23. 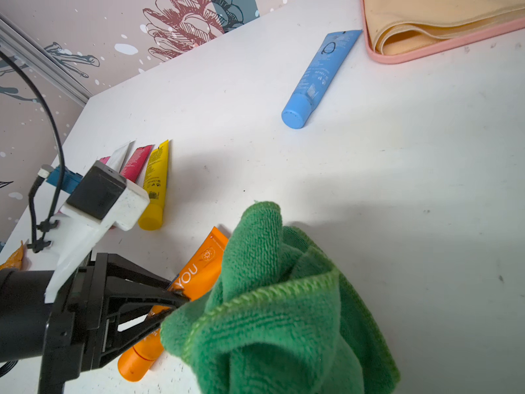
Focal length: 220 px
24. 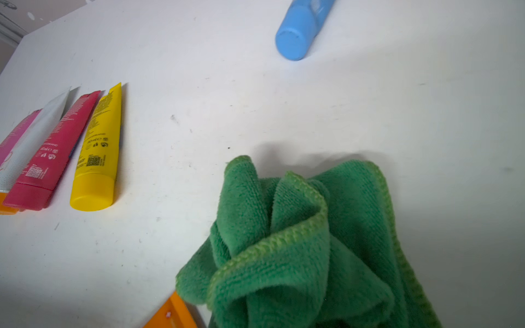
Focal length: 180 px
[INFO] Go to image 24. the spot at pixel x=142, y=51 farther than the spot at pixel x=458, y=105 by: 0.104m.
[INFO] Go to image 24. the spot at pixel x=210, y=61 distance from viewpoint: 0.165m.
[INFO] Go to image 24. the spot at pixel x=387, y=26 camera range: 0.120m.
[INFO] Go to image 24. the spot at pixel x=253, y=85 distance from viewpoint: 0.144m.
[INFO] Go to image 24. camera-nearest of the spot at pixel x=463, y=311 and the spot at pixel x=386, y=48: The spot at pixel x=463, y=311.
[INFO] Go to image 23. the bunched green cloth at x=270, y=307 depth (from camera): 0.060m.
